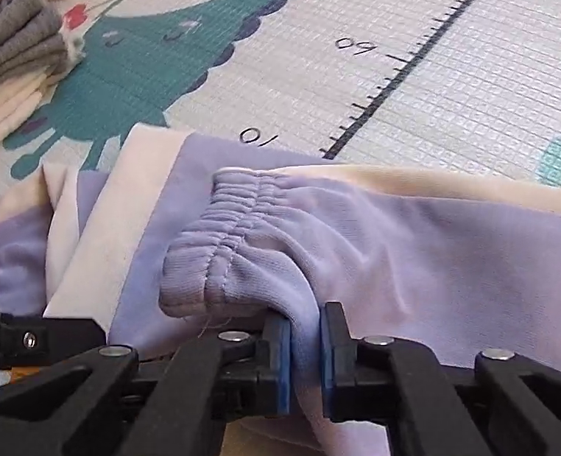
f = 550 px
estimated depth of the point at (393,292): 18.4 centimetres
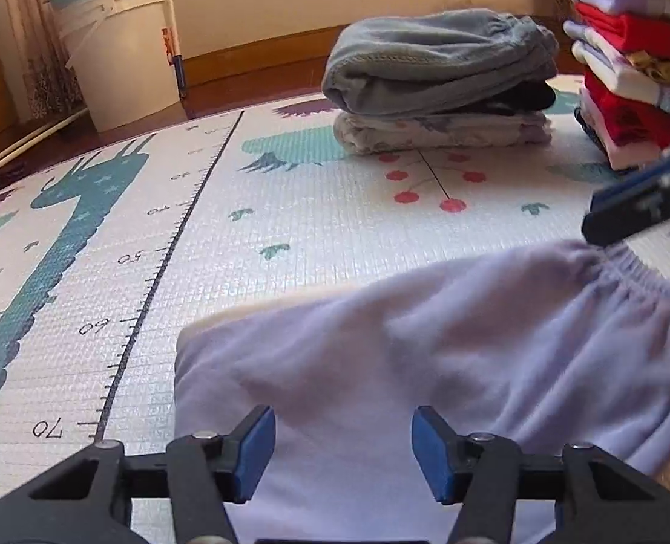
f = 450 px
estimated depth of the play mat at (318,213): 40.2 centimetres
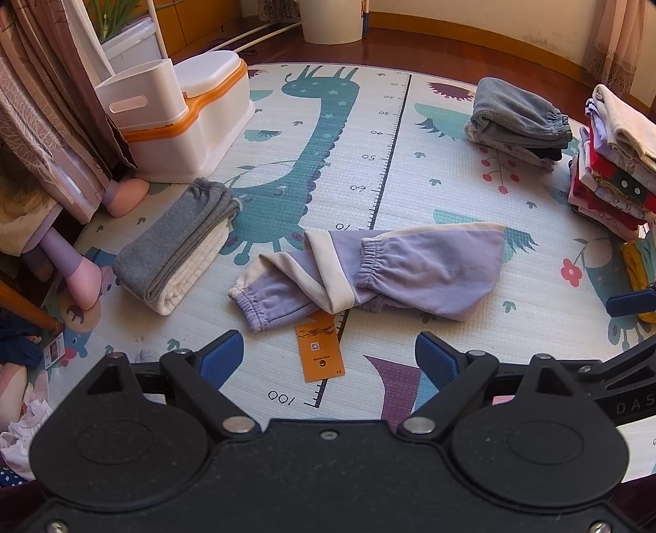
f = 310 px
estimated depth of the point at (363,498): 4.1 centimetres
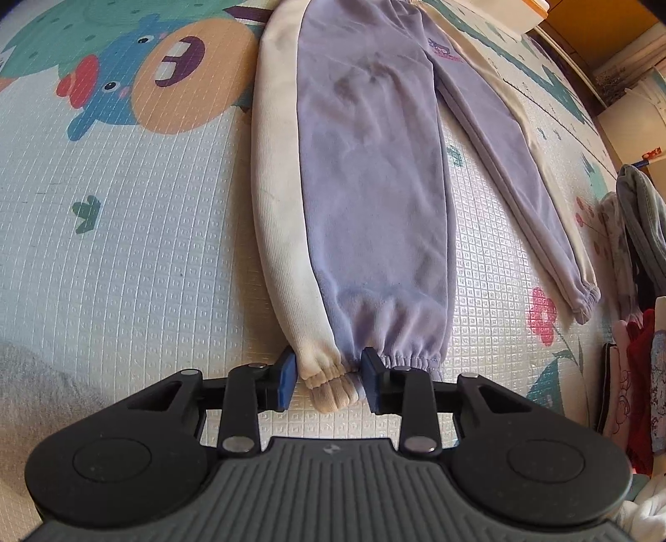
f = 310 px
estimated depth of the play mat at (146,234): 15.6 centimetres
